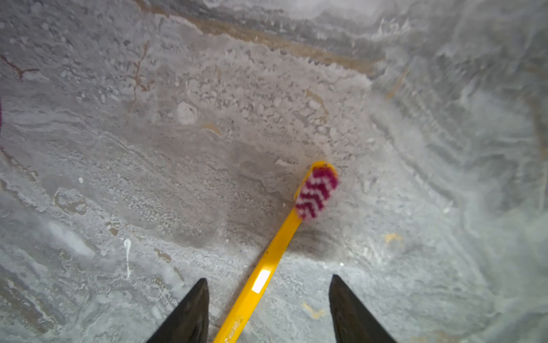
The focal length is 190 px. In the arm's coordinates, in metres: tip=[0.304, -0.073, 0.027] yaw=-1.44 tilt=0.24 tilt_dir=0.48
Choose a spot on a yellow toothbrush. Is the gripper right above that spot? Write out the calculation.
Yellow toothbrush: at (279, 246)
Where the gripper would land: (270, 270)
Offset right in the image ≈ 0.005 m
Offset up in the image ≈ 0.012 m
Image right, in the arm's axes = (cos(yaw), sin(yaw)) = (cos(-1.44), sin(-1.44)) = (0.130, -0.991)
Image up, in the arm's axes = (-sin(yaw), cos(yaw)) = (0.991, 0.130)
Move = offset right · image right + offset up · image up = 0.005 · (0.130, -0.991) + 0.012 · (0.991, 0.130) = (0.013, -0.003) m
Goal = tip + move = (0.304, -0.073) + (0.013, -0.003) = (0.317, -0.076) m
Distance to move = √(0.013² + (-0.003)²) = 0.013 m
Lined up (within 0.02 m)? 0.013 < 0.02, so yes
